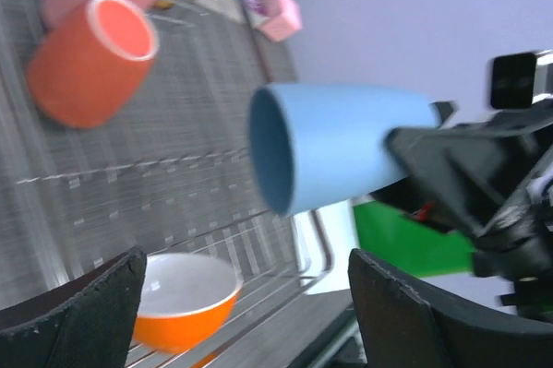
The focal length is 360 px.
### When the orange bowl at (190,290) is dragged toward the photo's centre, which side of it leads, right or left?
right

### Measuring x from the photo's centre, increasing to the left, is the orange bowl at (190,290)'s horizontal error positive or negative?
positive

